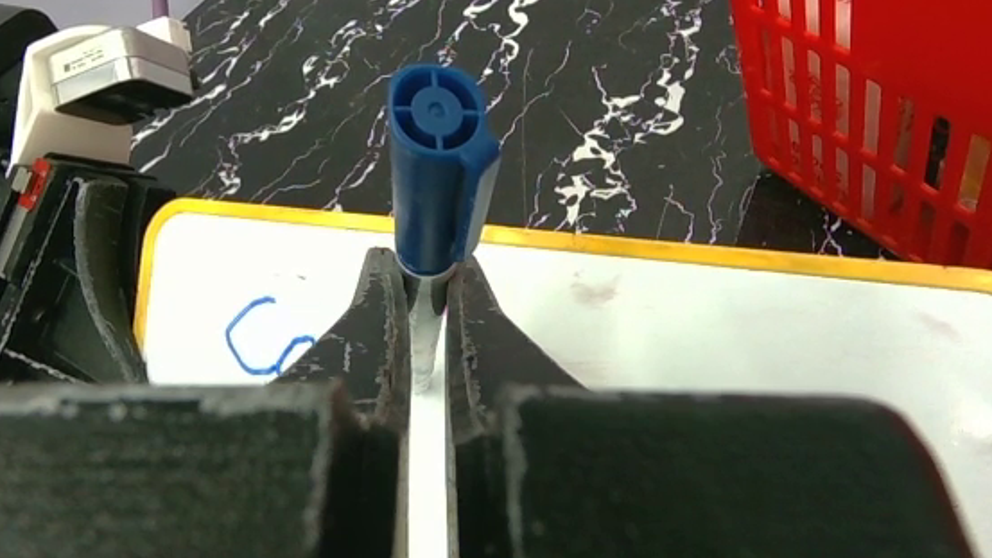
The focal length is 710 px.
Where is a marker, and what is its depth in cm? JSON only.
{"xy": [443, 148], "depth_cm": 8.3}
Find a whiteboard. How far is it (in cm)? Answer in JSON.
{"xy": [244, 284], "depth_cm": 26.6}
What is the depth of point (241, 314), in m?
0.264
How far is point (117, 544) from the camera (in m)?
0.030
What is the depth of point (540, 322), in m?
0.213
